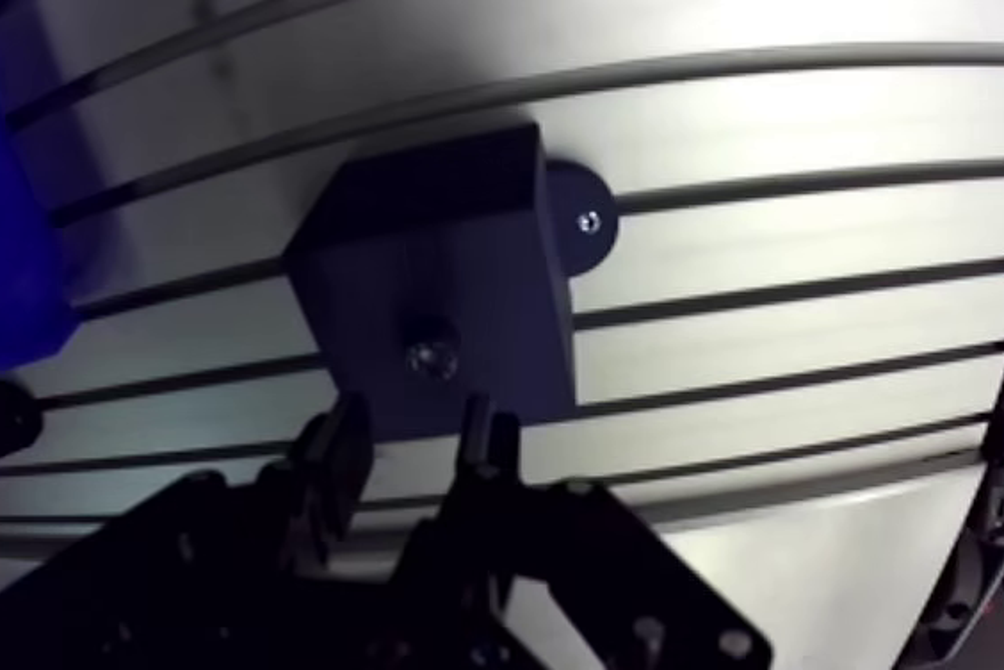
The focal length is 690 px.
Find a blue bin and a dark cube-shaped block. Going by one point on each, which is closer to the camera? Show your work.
Blue bin: pixel (13, 319), depth ≈ 21.7 cm
Dark cube-shaped block: pixel (419, 253), depth ≈ 18.4 cm
Compare the depths: 18.4 < 21.7
Answer: dark cube-shaped block
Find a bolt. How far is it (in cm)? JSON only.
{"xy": [590, 220], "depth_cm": 24.0}
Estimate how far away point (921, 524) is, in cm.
35.9
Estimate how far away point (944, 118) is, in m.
0.22
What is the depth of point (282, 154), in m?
0.24
